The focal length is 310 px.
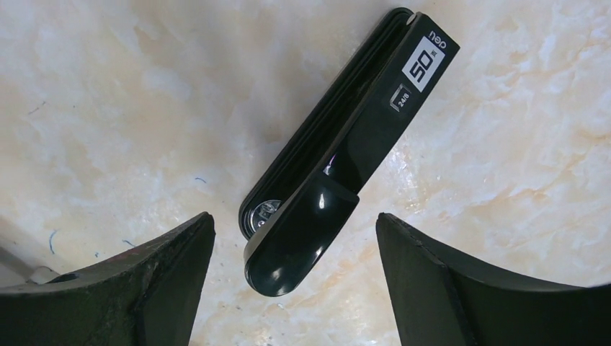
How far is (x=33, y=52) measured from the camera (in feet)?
0.53

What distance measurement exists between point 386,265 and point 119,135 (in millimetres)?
161

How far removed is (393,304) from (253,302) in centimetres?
12.9

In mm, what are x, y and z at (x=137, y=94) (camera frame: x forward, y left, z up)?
(170, 92, 44)

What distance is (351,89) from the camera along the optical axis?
16.7cm

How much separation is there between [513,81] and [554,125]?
0.137ft

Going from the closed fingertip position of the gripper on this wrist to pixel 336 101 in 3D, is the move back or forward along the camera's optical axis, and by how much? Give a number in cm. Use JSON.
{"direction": "forward", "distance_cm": 2.1}

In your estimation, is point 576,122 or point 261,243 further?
point 576,122

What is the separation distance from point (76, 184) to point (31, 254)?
0.06 metres

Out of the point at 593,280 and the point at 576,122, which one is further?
the point at 593,280

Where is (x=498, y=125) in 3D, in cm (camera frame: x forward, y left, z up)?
(18.6, -11.6, 3.0)

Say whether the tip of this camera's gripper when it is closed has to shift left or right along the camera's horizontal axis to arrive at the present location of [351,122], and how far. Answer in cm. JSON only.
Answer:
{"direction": "right", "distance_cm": 2.4}

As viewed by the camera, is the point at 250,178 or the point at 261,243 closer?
the point at 261,243

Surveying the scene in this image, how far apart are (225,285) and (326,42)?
0.17 m

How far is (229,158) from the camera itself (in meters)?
0.18

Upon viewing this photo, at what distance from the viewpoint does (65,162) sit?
181mm

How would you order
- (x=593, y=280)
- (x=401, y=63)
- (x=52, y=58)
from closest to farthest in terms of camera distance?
(x=401, y=63) < (x=52, y=58) < (x=593, y=280)

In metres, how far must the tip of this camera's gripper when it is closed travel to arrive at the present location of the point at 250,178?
0.05

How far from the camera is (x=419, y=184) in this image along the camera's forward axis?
0.647ft

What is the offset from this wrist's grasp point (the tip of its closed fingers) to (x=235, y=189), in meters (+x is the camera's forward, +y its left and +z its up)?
(0.043, 0.040, 0.011)

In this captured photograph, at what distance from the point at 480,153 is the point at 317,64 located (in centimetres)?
11.4

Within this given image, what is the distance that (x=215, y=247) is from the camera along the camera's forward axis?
0.676 feet

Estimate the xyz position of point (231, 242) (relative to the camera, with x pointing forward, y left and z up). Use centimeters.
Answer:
(20.6, 4.9, -4.4)

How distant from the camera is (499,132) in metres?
0.19

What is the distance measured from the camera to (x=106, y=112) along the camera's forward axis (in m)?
0.17

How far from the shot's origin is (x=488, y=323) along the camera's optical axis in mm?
62

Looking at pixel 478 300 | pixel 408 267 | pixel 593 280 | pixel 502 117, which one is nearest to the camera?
pixel 478 300
